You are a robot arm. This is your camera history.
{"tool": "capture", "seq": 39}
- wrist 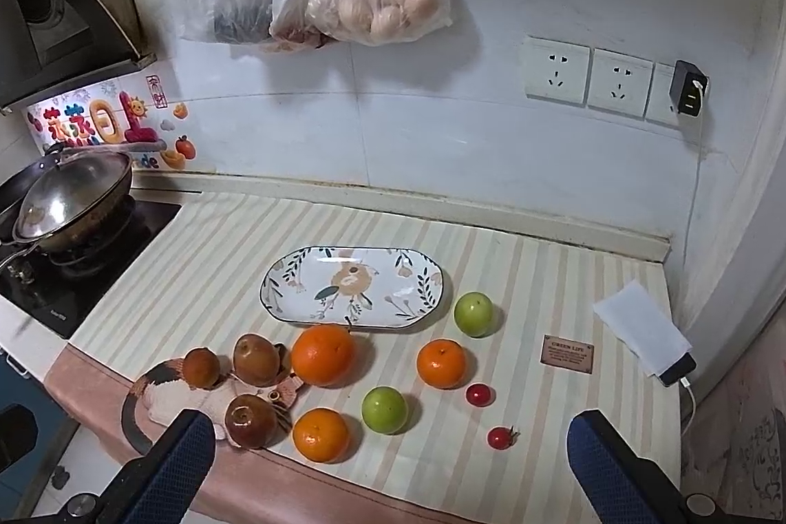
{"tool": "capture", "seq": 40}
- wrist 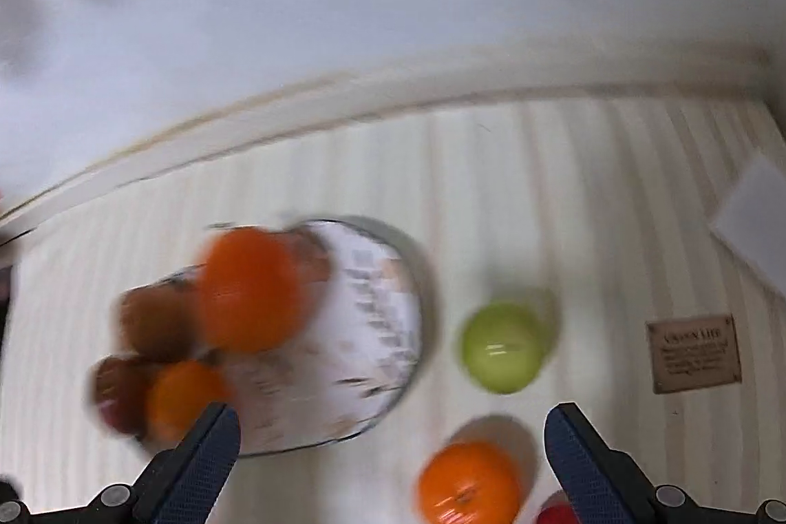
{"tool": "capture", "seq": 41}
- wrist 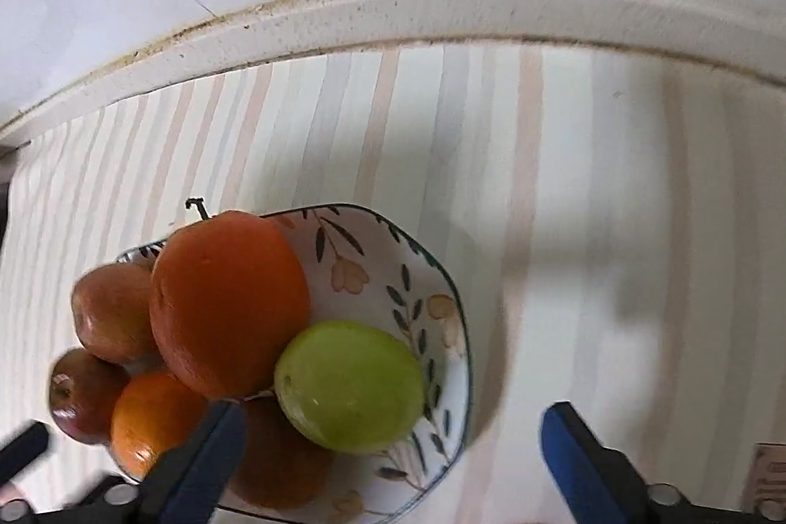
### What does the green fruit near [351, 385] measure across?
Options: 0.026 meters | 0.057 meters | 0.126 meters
0.057 meters

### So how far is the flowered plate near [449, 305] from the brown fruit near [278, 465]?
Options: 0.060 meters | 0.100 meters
0.100 meters

